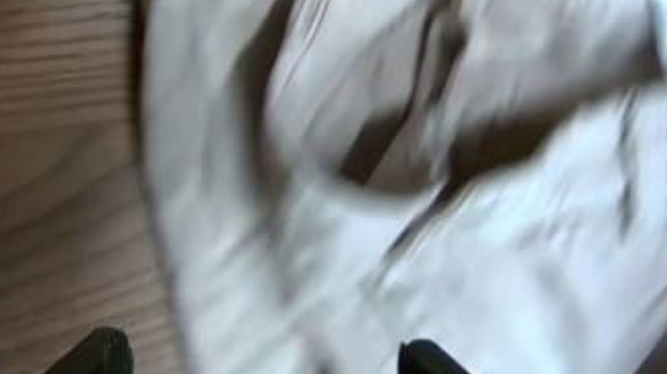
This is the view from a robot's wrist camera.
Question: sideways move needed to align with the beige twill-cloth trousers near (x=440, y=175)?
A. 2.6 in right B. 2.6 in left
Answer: A

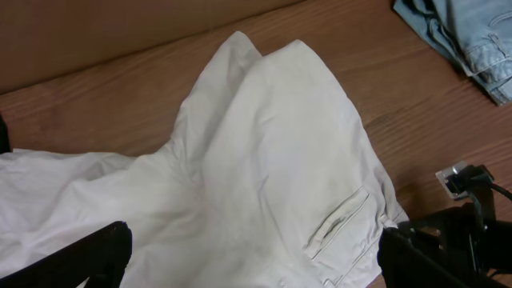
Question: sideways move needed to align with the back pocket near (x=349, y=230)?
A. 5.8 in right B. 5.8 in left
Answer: A

